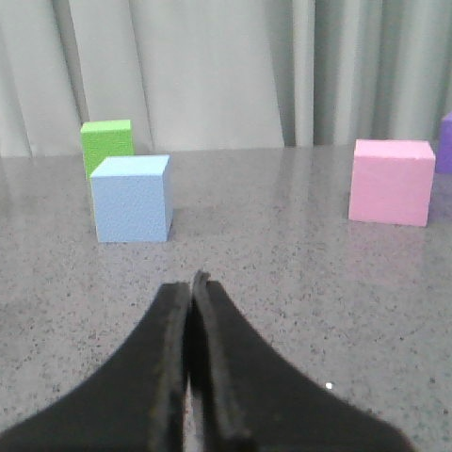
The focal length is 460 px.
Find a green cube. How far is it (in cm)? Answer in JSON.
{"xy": [105, 138], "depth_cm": 55.5}
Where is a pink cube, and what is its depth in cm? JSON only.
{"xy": [392, 176], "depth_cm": 39.2}
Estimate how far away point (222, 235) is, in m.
0.401
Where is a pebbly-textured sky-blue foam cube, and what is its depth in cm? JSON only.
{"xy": [130, 185], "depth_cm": 37.8}
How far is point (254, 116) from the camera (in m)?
0.677
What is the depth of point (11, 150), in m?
0.709
